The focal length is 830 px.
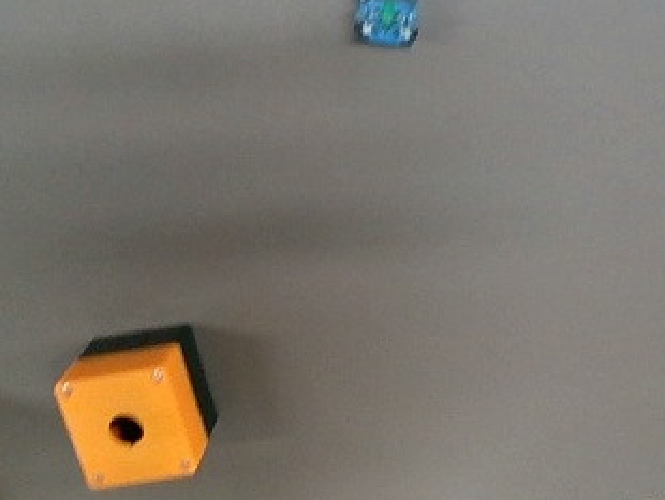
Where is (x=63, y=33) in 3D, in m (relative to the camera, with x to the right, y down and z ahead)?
(-0.161, -0.131, 0.519)

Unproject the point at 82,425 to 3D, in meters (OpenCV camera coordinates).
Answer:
(-0.155, 0.110, 0.545)

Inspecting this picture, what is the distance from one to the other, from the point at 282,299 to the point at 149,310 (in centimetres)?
9.1

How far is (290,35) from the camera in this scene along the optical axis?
19.81 inches

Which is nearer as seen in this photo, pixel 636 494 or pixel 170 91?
pixel 170 91

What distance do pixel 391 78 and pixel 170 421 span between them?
0.833 ft

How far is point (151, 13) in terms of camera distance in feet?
1.667

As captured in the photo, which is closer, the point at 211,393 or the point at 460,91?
the point at 460,91

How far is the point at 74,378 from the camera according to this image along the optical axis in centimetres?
54.1

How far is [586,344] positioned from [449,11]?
0.242m

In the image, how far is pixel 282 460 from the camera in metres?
0.613

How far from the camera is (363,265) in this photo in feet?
1.810

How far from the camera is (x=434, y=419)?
58.8 cm

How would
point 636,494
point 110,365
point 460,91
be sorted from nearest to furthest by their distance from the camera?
point 460,91 → point 110,365 → point 636,494

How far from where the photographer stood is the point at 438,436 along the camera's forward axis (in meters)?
0.593

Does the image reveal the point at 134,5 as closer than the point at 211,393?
Yes

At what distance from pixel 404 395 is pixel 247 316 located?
0.399 ft

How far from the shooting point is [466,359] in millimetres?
569

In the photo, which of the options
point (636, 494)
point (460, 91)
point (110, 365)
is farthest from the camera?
point (636, 494)

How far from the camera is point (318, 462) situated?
0.611 metres

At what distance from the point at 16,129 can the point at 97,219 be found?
7.4 cm

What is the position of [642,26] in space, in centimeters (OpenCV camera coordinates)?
(18.6, -13.4, 47.7)

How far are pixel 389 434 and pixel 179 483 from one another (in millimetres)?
160
